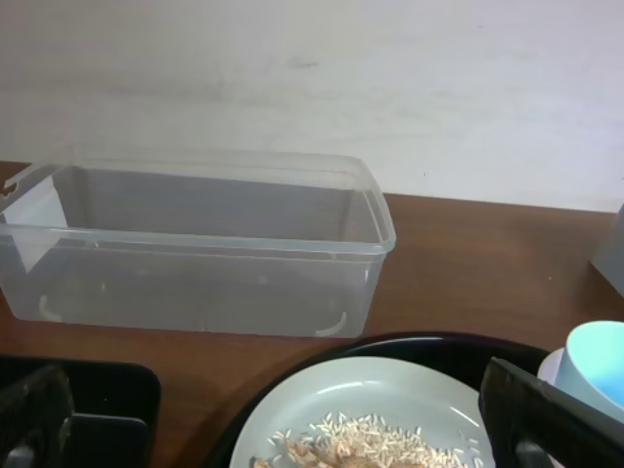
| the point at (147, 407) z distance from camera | 26 cm |
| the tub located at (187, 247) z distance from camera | 28 cm |
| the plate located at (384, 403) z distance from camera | 29 cm |
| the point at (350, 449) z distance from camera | 25 cm |
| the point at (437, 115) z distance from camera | 58 cm |
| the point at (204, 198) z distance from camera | 46 cm |
